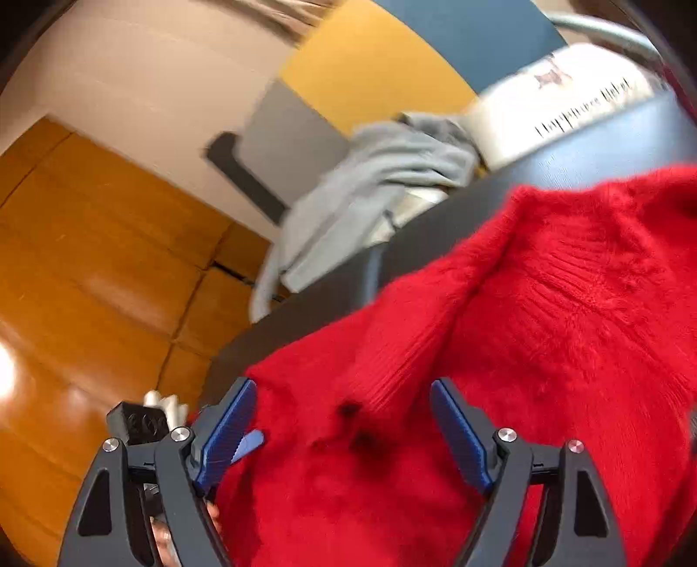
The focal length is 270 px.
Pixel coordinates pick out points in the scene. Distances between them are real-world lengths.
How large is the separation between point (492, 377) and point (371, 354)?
7.8 centimetres

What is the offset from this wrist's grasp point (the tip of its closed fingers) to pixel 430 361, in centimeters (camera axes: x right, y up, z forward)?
(5.3, 0.1, 2.9)

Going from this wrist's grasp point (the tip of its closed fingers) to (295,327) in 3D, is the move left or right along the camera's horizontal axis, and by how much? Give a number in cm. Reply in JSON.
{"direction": "left", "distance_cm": 7.9}

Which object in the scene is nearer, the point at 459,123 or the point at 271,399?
the point at 271,399

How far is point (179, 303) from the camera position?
1073 millimetres

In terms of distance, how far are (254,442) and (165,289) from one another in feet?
3.596

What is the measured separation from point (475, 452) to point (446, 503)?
90mm

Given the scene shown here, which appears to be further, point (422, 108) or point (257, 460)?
point (422, 108)

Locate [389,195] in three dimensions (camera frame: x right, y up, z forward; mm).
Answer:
(99, 234, 540)

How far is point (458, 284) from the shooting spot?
16.1 centimetres

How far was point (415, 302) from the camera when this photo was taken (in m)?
0.172

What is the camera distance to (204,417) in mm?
78

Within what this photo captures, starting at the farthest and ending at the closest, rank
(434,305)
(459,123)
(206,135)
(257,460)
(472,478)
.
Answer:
(206,135)
(459,123)
(257,460)
(434,305)
(472,478)

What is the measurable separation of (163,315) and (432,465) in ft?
4.014

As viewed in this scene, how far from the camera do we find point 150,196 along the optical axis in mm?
1099

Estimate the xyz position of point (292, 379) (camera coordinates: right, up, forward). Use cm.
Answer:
(-5.5, -8.1, 27.7)

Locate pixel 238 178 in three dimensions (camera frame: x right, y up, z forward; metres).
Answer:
(-0.453, 0.540, 1.000)

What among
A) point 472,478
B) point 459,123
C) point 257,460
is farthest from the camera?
point 459,123

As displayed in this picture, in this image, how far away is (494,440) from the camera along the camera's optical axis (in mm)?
64

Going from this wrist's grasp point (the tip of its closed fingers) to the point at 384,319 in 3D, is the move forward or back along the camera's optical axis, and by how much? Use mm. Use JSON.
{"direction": "forward", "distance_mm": 51}

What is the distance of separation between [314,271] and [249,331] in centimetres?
22.5

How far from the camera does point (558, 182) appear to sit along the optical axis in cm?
15.3

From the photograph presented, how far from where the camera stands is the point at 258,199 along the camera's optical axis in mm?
1059

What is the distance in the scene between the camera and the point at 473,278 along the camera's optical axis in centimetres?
15.9

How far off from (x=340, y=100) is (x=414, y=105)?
0.206 meters

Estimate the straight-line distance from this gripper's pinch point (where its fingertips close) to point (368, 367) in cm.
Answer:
3.7

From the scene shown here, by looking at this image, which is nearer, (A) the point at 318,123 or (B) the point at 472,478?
(B) the point at 472,478
